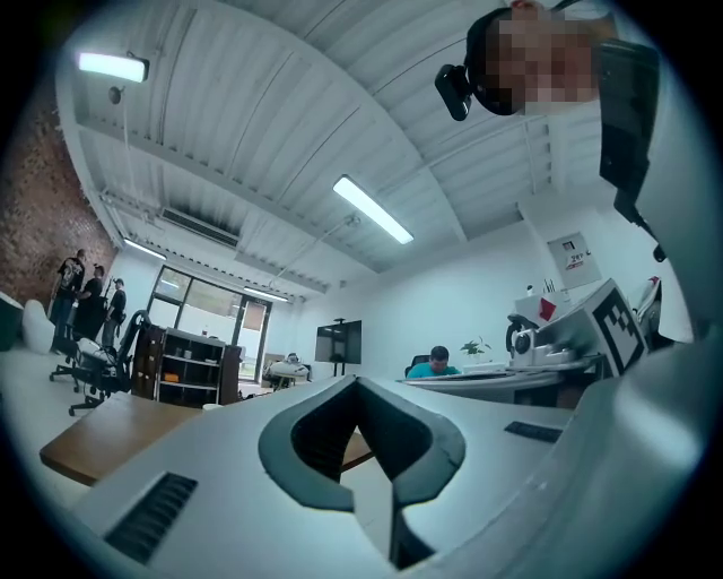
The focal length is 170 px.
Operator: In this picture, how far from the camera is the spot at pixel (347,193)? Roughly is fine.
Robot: About 1.52 metres.
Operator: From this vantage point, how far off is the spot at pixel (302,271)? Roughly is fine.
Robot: Somewhere near 3.85 metres.
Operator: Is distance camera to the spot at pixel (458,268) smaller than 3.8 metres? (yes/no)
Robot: Yes.
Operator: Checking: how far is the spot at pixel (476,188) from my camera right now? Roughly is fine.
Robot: Maybe 1.70 metres.
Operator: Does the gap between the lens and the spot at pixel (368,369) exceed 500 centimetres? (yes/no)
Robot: No.
